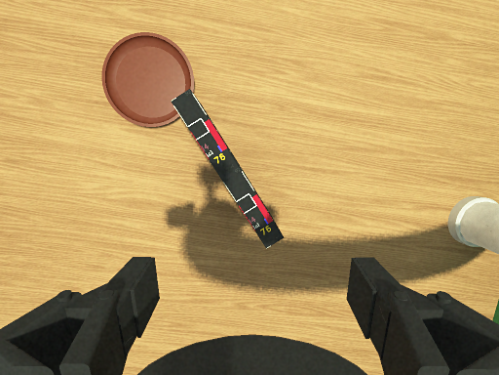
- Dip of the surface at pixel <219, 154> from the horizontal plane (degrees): 0°
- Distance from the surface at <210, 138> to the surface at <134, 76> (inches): 8 inches
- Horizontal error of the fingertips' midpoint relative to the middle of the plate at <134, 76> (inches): 8 inches
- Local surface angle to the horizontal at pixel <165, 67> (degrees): 0°
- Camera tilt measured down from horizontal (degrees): 81°
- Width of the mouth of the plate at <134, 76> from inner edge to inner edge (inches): 5 inches
